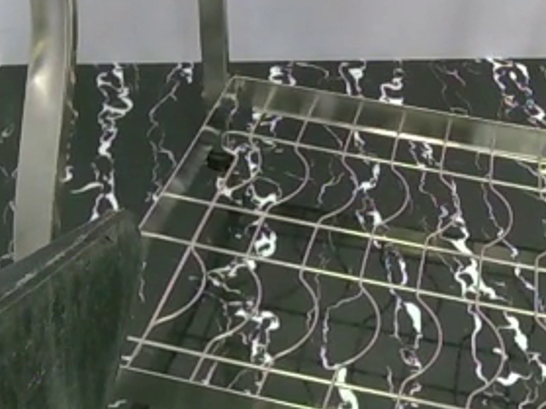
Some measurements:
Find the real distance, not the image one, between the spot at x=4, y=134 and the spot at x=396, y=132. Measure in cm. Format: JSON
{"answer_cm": 34.2}
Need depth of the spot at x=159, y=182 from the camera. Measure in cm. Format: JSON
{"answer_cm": 64.5}
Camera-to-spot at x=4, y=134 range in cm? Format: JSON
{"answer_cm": 69.3}
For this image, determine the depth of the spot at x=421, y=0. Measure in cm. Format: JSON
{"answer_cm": 74.3}
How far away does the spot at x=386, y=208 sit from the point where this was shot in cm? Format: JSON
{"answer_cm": 61.7}
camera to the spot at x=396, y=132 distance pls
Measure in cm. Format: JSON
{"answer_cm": 68.4}
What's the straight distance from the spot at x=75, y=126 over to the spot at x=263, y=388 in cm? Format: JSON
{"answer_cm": 32.6}
